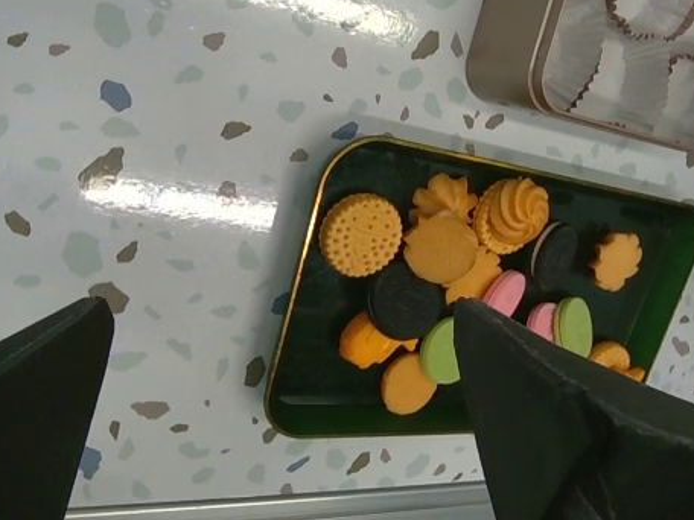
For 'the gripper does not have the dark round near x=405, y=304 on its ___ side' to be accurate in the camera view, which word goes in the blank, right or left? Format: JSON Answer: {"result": "left"}
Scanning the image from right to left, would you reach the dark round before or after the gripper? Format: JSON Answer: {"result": "before"}
